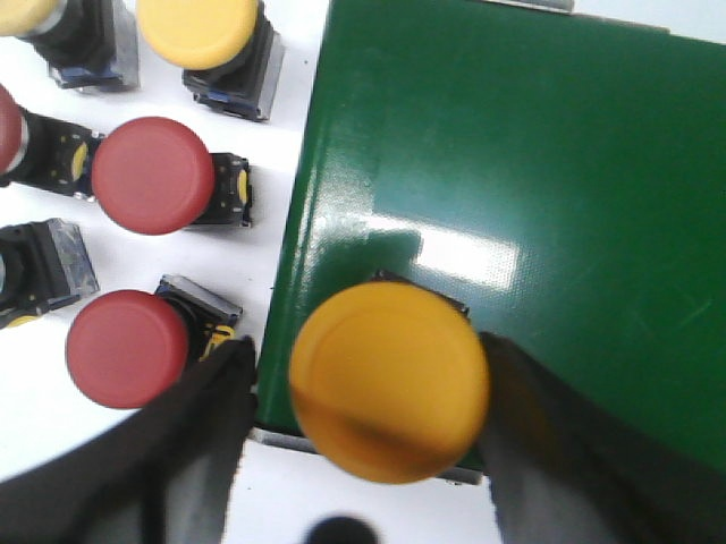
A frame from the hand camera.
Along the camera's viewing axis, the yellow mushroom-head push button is 10 cm out.
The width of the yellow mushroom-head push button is 4 cm.
